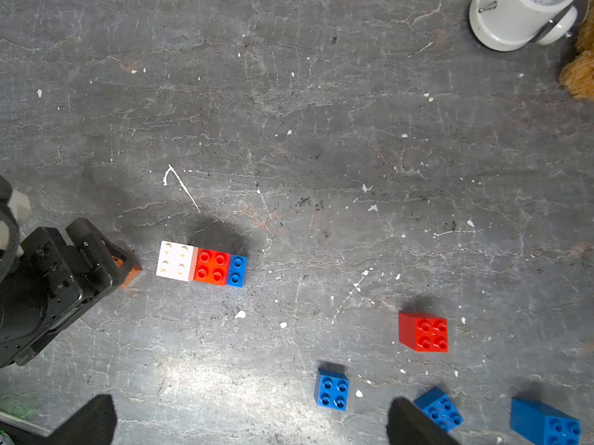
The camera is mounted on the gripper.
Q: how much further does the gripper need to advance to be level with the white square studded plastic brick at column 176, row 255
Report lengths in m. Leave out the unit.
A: 0.172
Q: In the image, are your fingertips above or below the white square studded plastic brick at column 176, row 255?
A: below
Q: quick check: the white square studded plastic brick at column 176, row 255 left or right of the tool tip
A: left
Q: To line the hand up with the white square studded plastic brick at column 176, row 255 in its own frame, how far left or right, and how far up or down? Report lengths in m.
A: 0.077 left, 0.035 down
